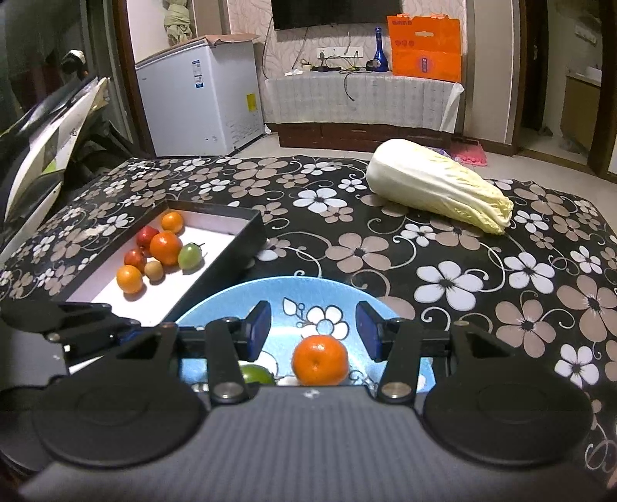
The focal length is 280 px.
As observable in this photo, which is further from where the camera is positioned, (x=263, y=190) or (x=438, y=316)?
(x=263, y=190)

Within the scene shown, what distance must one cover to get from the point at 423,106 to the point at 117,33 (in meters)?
2.35

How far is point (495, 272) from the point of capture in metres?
0.27

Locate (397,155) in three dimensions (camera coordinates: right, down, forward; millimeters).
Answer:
(107, -104, 344)

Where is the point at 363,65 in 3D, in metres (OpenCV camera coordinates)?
(0.356, -1.213, 1.738)

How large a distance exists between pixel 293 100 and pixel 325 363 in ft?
5.96

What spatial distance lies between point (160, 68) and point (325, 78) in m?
1.20

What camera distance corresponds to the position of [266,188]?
1.527 ft

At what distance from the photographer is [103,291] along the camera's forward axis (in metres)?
0.29

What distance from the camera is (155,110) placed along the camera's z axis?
1.84m

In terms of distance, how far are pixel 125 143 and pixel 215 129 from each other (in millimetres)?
687

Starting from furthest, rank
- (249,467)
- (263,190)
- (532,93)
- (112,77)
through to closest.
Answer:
(532,93) → (112,77) → (263,190) → (249,467)

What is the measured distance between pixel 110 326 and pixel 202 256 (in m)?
0.20

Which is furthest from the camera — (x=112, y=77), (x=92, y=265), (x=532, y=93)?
(x=532, y=93)

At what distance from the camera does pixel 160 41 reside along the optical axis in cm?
177.4

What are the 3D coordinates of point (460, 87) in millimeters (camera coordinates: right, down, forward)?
(802, -818, 1255)

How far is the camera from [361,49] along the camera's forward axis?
1.69 metres

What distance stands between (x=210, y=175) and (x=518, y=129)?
2.09 meters

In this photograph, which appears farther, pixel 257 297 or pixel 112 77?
pixel 112 77

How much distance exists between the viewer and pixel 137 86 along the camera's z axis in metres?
1.75

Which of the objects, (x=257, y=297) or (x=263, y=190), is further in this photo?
(x=263, y=190)

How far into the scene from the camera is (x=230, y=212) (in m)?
0.34

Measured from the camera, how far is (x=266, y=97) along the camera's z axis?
213.8 centimetres
